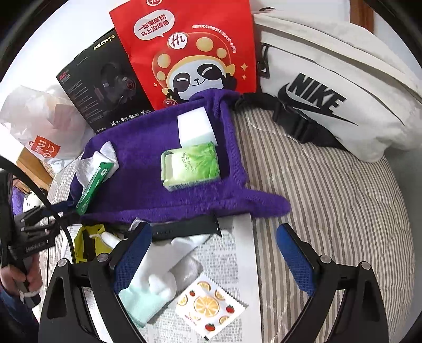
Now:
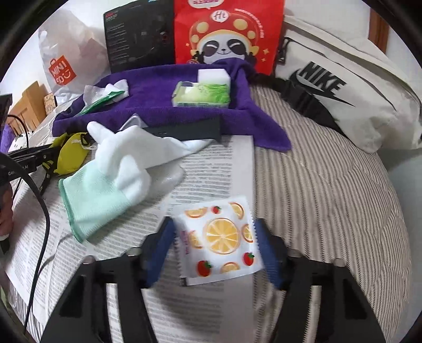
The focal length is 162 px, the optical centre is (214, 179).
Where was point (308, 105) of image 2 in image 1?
[305, 132]
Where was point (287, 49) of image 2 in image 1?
[267, 59]
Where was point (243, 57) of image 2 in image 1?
[220, 81]
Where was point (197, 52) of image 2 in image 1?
[169, 90]
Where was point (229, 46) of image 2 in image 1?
[202, 74]
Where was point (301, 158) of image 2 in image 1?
[301, 215]
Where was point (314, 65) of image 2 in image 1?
[305, 77]
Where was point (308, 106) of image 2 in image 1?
[305, 133]
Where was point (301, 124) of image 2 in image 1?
[299, 159]
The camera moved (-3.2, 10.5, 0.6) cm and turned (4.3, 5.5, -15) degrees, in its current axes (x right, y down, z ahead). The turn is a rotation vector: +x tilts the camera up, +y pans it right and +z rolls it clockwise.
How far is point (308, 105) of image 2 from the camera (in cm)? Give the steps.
Same point in image 1: (305, 132)
Lens distortion: too large to triangulate
Depth ≈ 22.2 cm
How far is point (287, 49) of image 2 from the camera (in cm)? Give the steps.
Same point in image 1: (267, 59)
Lens distortion: too large to triangulate
Depth ≈ 22.8 cm
